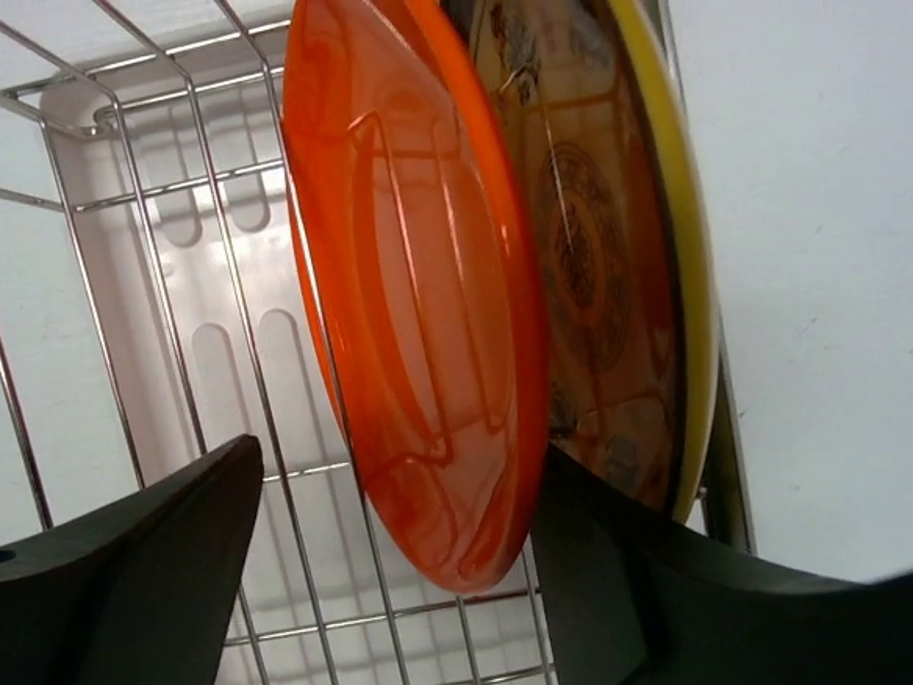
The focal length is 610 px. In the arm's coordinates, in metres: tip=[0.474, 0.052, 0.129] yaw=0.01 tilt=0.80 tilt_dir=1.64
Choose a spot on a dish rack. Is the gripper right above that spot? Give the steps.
Dish rack: at (349, 656)
Where the gripper would land: (402, 433)
Offset right in the image ≈ -0.028 m
Offset up in the image ≈ -0.112 m
Image right, in the arm's axes = (cos(yaw), sin(yaw)) = (cos(0.01), sin(0.01)) = (1.000, 0.010)
Image up, in the arm's axes = (-sin(yaw), cos(yaw)) = (-0.010, 1.000)
Move = offset right * image right + offset up * image up = -0.028 * (1.000, 0.010) + (-0.112) * (-0.010, 1.000) = (-0.027, -0.112) m
Target = tip + move = (0.474, 0.052) + (-0.027, -0.112) = (0.447, -0.060) m
Distance to move = sqrt((-0.027)^2 + (-0.112)^2) = 0.115 m
Lined up (within 0.02 m)? 0.115 >= 0.02, so no
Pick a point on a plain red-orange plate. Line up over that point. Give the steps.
Plain red-orange plate: at (422, 254)
Where the gripper would land: (402, 433)
Offset right in the image ≈ 0.007 m
Offset up in the image ≈ 0.047 m
Image right, in the arm's axes = (cos(yaw), sin(yaw)) = (cos(0.01), sin(0.01)) = (1.000, 0.010)
Image up, in the arm's axes = (-sin(yaw), cos(yaw)) = (-0.010, 1.000)
Move = offset right * image right + offset up * image up = 0.007 * (1.000, 0.010) + 0.047 * (-0.010, 1.000) = (0.007, 0.047) m
Target = tip + move = (0.474, 0.052) + (0.007, 0.047) = (0.481, 0.099) m
Distance to move = sqrt(0.007^2 + 0.047^2) = 0.048 m
Lined up before the move (within 0.02 m)? 0.048 >= 0.02, so no
